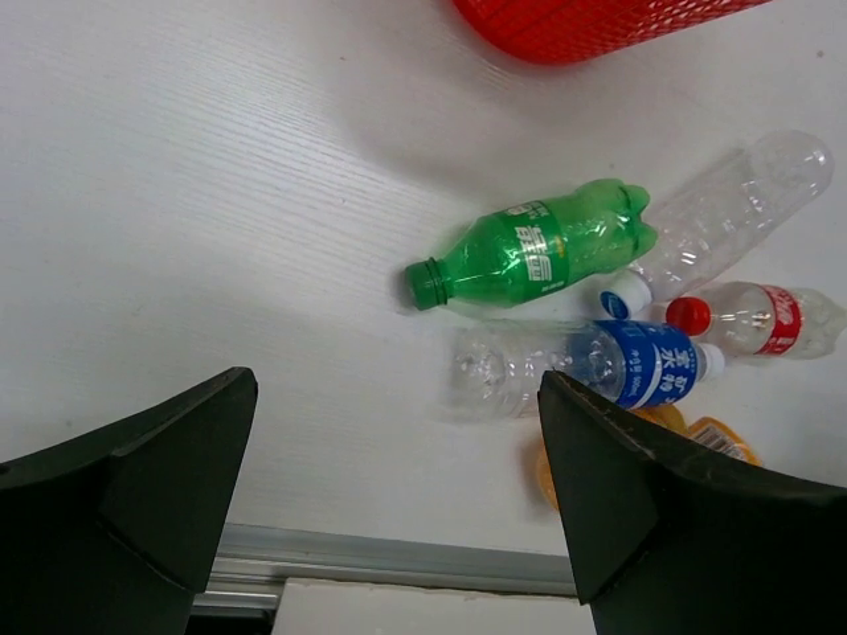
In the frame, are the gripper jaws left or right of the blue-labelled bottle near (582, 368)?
Left.
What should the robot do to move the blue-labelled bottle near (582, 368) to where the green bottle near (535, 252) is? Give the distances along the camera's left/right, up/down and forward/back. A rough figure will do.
Left by 2 inches, up by 3 inches, back by 2 inches.
